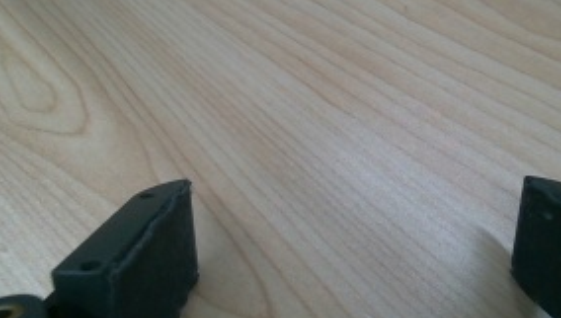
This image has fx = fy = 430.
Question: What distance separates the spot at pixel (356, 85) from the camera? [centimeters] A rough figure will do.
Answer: 13 cm, roughly.

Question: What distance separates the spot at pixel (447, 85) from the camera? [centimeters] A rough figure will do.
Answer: 13 cm, roughly.

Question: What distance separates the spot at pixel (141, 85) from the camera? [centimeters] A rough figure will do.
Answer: 14 cm, roughly.

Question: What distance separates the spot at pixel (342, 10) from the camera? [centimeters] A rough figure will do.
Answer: 15 cm, roughly.

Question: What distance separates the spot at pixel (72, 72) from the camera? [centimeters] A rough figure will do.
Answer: 14 cm, roughly.

